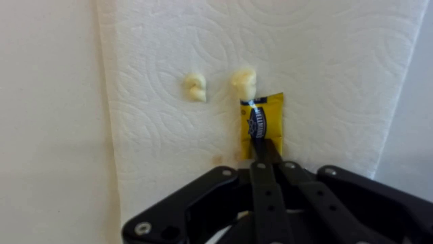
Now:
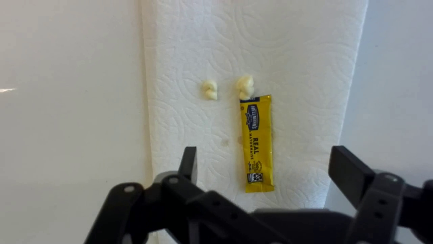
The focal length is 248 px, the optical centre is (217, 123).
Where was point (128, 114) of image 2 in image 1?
[82, 121]
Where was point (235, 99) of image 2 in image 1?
[231, 100]
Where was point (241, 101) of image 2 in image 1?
[241, 103]
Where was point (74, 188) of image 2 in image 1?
[17, 219]
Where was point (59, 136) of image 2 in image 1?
out of view
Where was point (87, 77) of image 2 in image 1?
[21, 69]
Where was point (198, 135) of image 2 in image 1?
[180, 150]
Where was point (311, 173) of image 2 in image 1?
hidden
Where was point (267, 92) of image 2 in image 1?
[278, 90]
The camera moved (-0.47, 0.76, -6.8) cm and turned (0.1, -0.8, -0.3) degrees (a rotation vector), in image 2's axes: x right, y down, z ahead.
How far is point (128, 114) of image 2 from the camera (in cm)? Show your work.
Match in image 1: (82, 121)
Lens distortion: small
Corrected for the turn = (82, 121) rotated by (-0.1, 0.8, 0.3) degrees = (86, 121)
Shift in x = 86 - 128 = -42 px
Pixels from centre = 86 - 217 = -131 px
Depth = (focal length * move right - pixels from centre * move ahead) / shift = (248 * (-0.47) - (-131) * (-6.8)) / (-42) = (-116.56 - 890.8) / (-42) = -1007.36 / (-42) = 24.0 cm
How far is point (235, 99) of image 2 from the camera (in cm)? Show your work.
Match in image 1: (231, 100)
Lens distortion: small
Corrected for the turn = (231, 100) rotated by (-0.1, 0.8, 0.3) degrees = (235, 100)
Shift in y = 100 - 99 = 1 px, too small to triangulate
Depth by eye: about 23.1 cm
